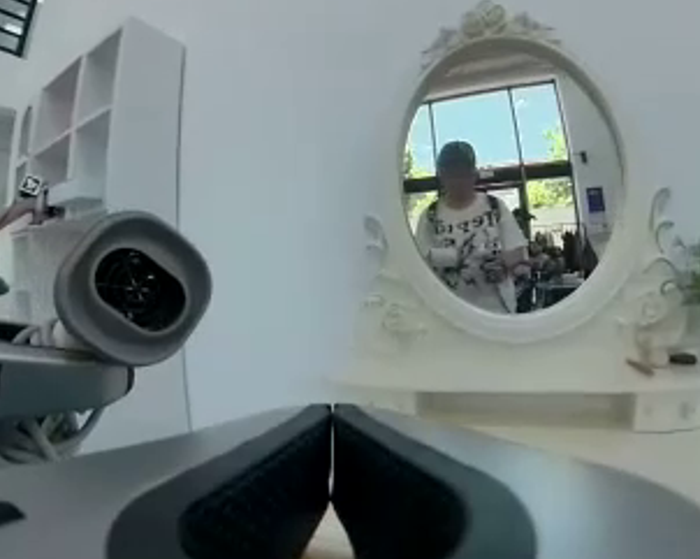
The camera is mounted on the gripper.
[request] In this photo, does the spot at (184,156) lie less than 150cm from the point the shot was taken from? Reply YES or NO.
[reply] YES
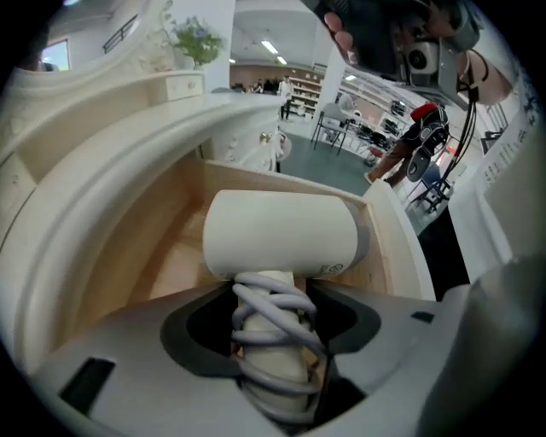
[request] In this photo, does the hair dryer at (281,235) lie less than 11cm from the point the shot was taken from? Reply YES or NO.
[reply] YES
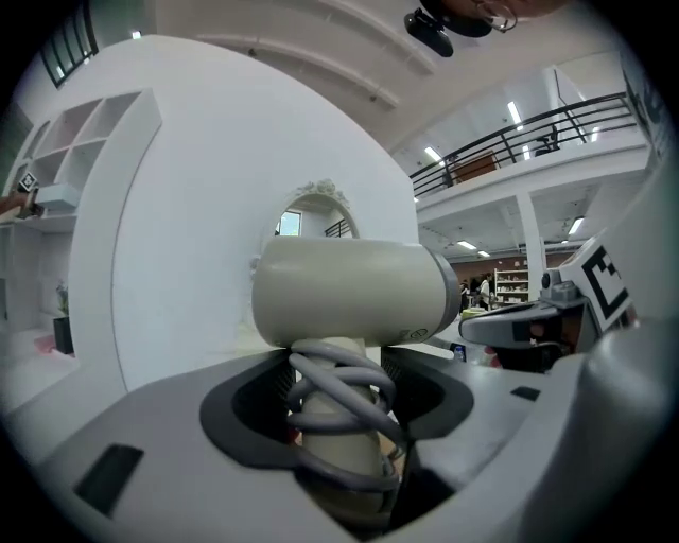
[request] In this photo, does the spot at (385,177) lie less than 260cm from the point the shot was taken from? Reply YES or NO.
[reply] YES
